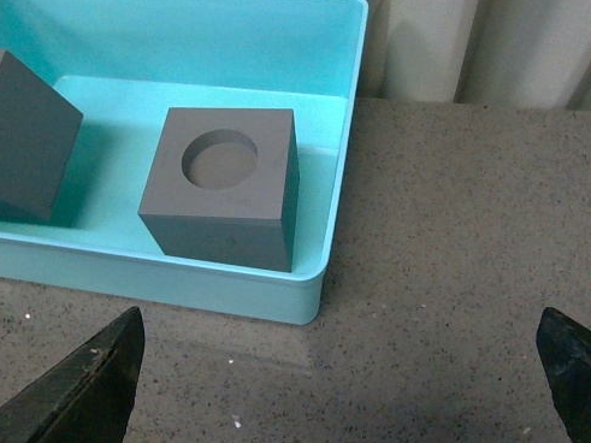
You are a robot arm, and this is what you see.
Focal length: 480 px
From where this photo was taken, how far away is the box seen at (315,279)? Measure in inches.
About 9.7 inches.
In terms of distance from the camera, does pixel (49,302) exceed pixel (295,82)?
No.
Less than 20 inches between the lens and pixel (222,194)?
Yes.
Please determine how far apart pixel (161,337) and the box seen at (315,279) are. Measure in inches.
About 5.7 inches.
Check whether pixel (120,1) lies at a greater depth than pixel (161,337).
Yes.
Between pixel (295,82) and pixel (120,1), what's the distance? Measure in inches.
About 6.4 inches.
